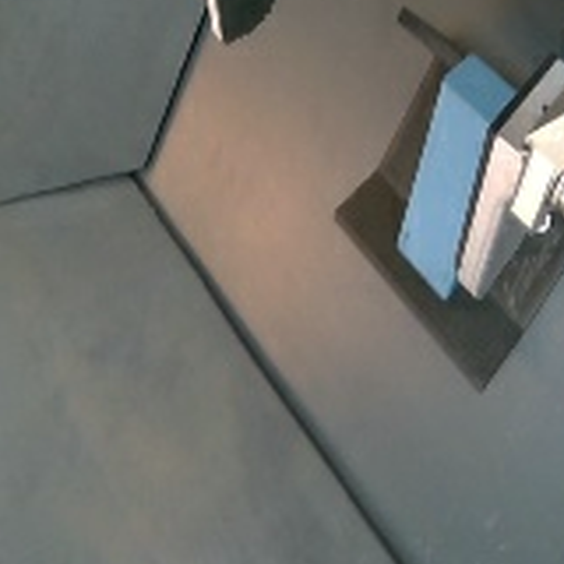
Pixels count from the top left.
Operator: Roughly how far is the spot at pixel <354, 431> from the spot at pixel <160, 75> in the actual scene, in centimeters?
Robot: ~26.3 cm.
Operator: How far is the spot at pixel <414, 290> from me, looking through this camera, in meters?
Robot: ~0.323 m.
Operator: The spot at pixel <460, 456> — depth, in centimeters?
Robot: ~35.0 cm.
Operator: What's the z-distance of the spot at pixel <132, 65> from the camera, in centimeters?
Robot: ~44.8 cm.
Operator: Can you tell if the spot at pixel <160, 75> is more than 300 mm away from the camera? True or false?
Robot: True.
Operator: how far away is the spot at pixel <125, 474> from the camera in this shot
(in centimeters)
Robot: ~40.4 cm.
